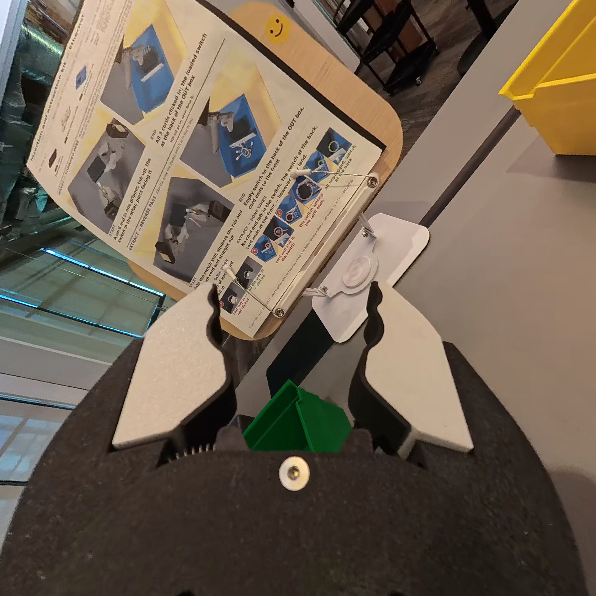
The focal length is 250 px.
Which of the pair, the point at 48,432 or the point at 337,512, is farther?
the point at 48,432

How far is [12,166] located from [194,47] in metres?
3.820

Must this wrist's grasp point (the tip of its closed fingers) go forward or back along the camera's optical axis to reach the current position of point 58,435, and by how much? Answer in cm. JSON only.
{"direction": "back", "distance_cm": 8.5}

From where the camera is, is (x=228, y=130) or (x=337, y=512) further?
(x=228, y=130)

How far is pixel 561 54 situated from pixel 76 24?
552 mm

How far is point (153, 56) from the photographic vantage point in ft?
0.898

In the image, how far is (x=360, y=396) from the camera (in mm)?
72

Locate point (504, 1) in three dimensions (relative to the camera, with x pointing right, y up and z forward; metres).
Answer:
(1.271, 1.820, 1.536)

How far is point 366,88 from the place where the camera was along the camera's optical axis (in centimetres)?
27.3

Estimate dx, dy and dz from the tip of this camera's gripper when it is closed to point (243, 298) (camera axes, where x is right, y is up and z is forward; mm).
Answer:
(-73, -10, 195)

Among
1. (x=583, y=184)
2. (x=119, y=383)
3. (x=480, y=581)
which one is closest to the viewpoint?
(x=480, y=581)

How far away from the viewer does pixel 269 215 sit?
310mm

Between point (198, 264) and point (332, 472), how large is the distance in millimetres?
323

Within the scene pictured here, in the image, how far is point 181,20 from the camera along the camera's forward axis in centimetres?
26.1

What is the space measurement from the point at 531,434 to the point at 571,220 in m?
0.200

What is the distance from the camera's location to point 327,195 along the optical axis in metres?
0.297

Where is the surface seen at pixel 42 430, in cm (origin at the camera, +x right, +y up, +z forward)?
(-238.0, -123.4, 233.1)

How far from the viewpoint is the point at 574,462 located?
178mm

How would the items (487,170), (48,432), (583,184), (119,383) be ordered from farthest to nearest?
(48,432) > (487,170) > (583,184) > (119,383)

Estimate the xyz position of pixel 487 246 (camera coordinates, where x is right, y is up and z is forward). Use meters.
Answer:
(0.221, 0.060, 0.290)

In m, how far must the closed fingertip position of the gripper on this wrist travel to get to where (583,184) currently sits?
0.311

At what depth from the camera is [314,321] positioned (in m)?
0.504

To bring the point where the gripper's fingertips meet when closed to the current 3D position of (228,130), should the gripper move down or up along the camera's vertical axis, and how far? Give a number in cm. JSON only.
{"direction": "up", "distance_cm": 18.2}

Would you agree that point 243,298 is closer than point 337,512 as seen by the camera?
No

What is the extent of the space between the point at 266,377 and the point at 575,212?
1.756 feet

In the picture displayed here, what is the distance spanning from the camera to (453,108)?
0.439m

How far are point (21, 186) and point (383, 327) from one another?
15.172 feet
